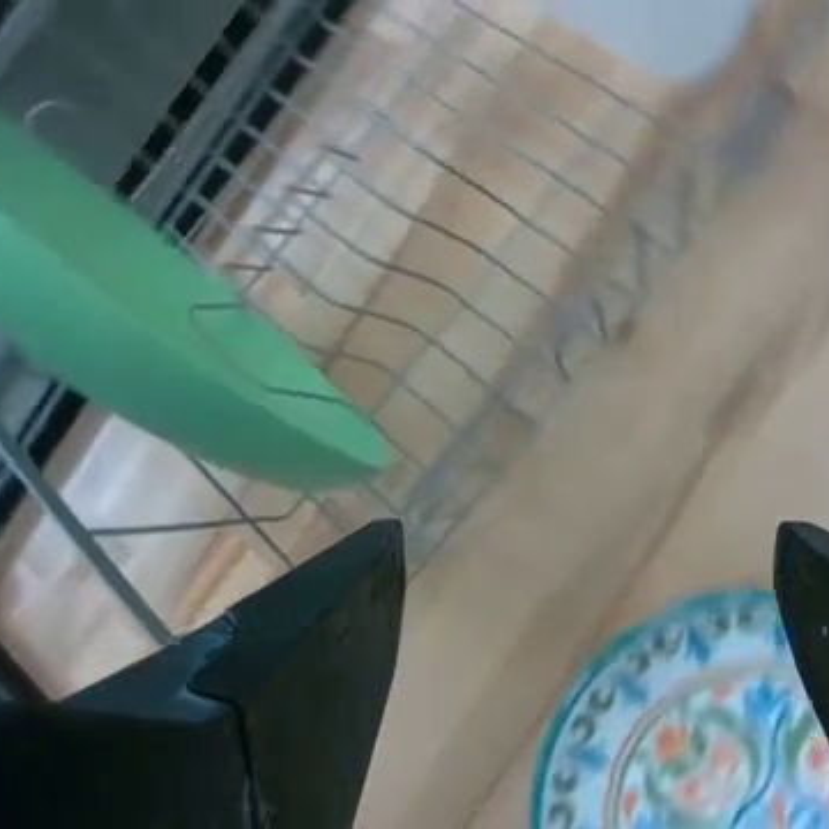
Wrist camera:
Prompt: is the green plate at (x=14, y=233) more right than the gripper fingers
[A] Yes
[B] No
Response: [B]

Prompt: In the wrist camera image, what side-to-side and up-down translation aligns the tool tip with the floral-patterned plate at (x=685, y=740)?
[A] right: 0.061 m, then down: 0.191 m
[B] right: 0.061 m, then up: 0.191 m
[C] left: 0.061 m, then down: 0.191 m
[D] left: 0.061 m, then up: 0.191 m
Response: [A]

Prompt: What distance along the pointing axis separates the jaws from the green plate at (x=14, y=233)?
[A] 0.166 m
[B] 0.098 m
[C] 0.035 m
[D] 0.058 m
Response: [B]

